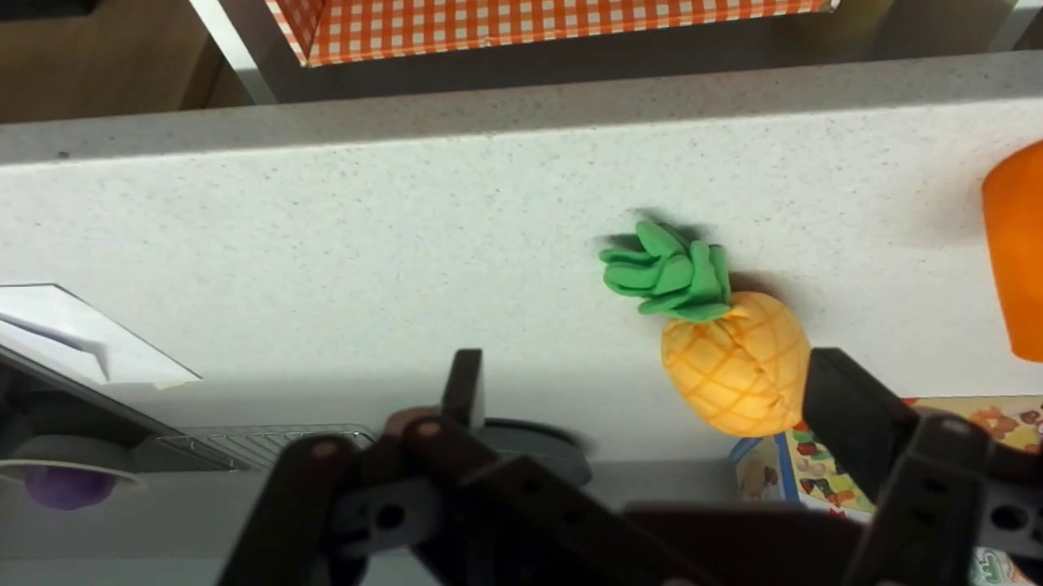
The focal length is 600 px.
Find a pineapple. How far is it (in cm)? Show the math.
Location: (737, 348)
Endpoints: (664, 365), (755, 292)
Apparent size = √((755 − 664)² + (365 − 292)²) = 117 px
Real size ≈ 6.7 cm
Depth = focal length × real size ÷ apparent size = 600 × 6.7 ÷ 117 = 34.4 cm
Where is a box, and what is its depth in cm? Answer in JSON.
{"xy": [787, 469], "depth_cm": 53.3}
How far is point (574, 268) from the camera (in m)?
0.346
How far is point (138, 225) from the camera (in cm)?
30.5
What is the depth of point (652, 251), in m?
0.299
